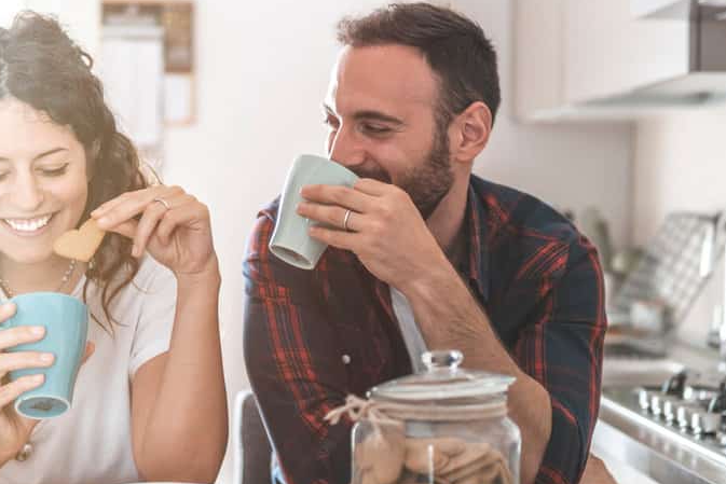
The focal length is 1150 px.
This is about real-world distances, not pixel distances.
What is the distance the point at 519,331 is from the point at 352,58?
45 centimetres

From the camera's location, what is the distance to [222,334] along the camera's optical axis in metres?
3.59

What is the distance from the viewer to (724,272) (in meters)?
2.97

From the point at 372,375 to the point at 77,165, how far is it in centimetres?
50

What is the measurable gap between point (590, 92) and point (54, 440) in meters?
1.87

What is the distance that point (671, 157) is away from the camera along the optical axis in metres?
3.40

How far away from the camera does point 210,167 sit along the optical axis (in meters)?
3.59

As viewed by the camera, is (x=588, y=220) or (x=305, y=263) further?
(x=588, y=220)

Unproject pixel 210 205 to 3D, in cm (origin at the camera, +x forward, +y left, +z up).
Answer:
(358, 48, 11)

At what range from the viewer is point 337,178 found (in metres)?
1.23

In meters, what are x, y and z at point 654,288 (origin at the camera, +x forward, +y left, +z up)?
(3.29, -0.83, -0.13)

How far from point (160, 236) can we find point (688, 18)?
139 centimetres

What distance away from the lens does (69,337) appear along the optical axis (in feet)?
3.54

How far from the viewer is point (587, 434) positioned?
146 centimetres

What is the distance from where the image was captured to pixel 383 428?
3.16 ft

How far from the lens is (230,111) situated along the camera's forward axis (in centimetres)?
360

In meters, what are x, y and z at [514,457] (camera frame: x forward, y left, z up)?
(0.98, -0.13, -0.19)

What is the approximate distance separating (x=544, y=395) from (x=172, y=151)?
2403mm

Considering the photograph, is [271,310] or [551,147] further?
[551,147]

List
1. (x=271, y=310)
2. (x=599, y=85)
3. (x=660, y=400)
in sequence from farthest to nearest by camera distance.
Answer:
(x=599, y=85) > (x=660, y=400) > (x=271, y=310)

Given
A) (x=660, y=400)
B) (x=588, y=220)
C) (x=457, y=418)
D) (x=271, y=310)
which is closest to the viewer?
(x=457, y=418)

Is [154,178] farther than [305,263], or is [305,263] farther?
[154,178]

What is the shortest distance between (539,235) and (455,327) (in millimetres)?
328
